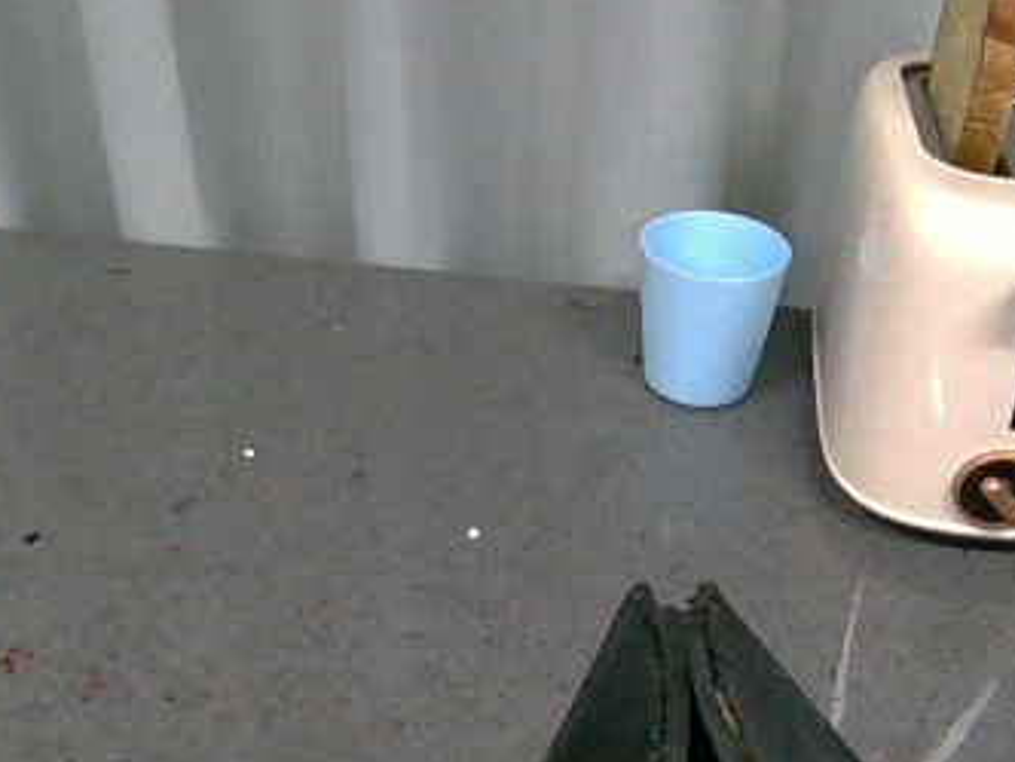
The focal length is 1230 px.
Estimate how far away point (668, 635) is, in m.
0.090
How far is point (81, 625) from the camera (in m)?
0.484
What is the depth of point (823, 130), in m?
0.692
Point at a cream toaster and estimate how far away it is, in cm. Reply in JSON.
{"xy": [992, 325], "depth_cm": 48.0}
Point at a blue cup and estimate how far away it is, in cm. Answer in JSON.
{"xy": [726, 286], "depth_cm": 58.7}
